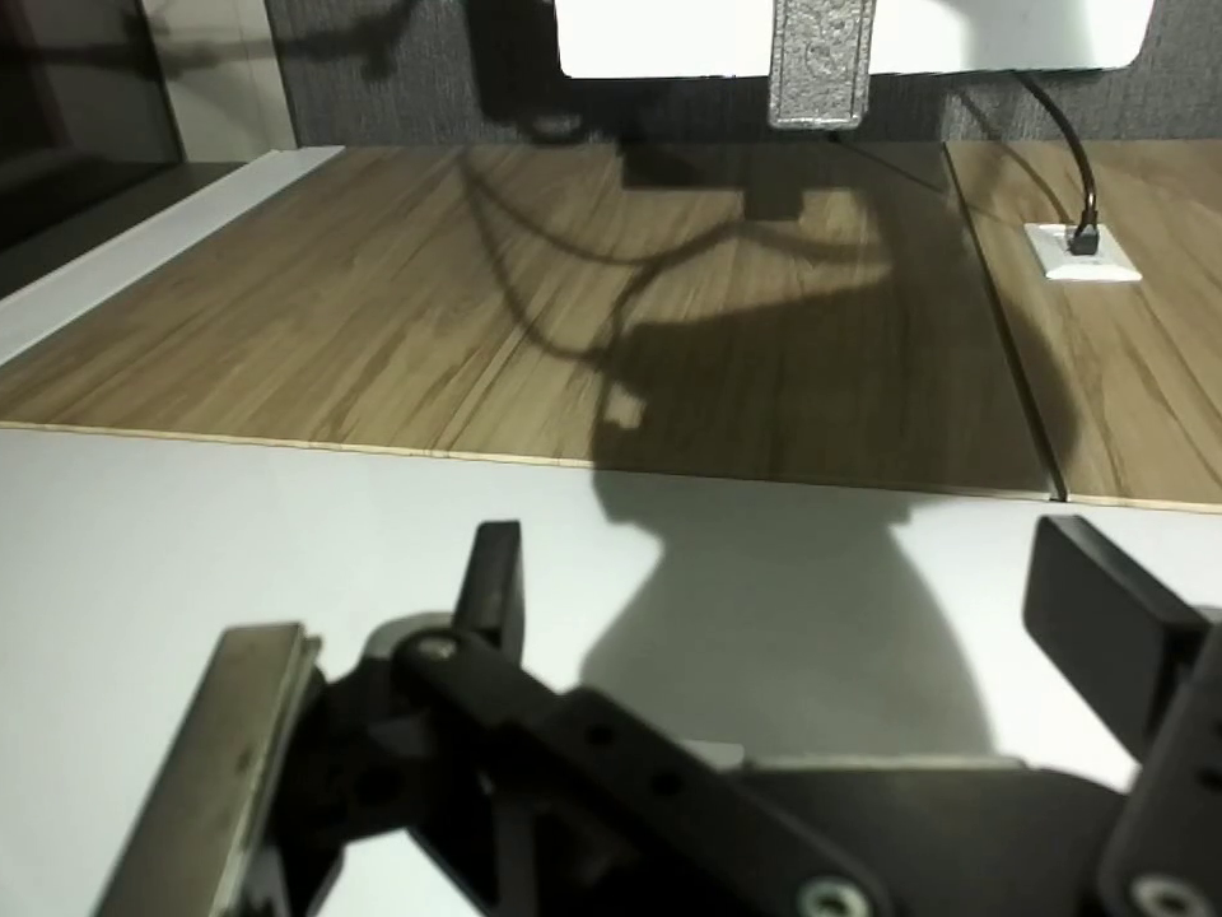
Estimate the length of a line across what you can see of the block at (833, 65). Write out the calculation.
Actual span: about 5.1 cm
Opposite edges: (770, 62), (868, 67)
Span in pixels = sqrt((868 - 770)^2 + (67 - 62)^2) = 98 px
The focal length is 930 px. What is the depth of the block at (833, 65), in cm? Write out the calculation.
Depth = focal length * actual span / span in pixels = 930 * 5.1 / 98 = 48.4 cm
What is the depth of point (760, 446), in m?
0.70
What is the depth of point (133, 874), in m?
0.08
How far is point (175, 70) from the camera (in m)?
1.57
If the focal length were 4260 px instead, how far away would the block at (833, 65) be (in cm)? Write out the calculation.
Depth = focal length * actual span / span in pixels = 4260 * 5.1 / 98 = 221.7 cm
